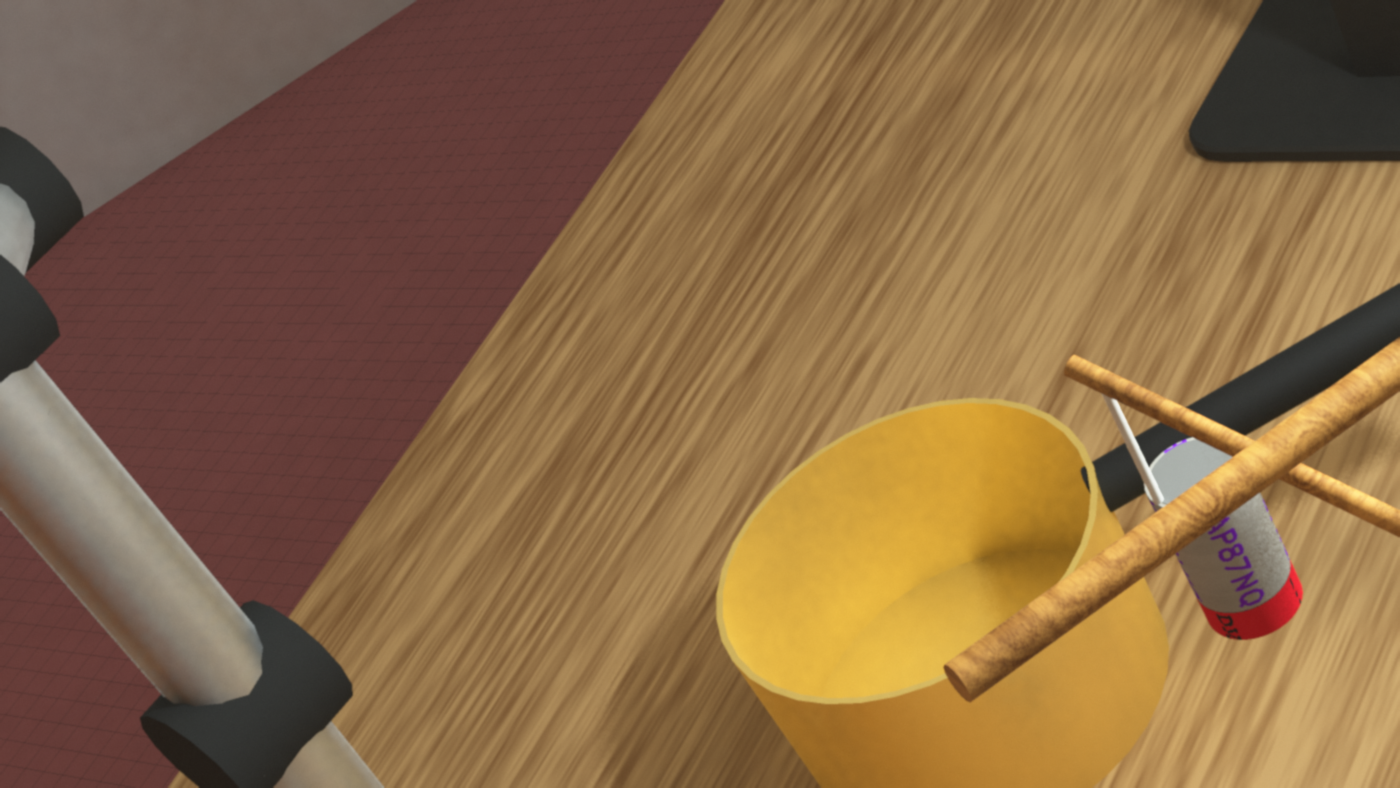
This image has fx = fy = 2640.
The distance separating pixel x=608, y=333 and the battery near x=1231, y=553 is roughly 84.1 cm.
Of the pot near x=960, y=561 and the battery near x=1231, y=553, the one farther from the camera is the pot.
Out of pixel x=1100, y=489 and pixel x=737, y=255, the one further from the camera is pixel x=737, y=255.
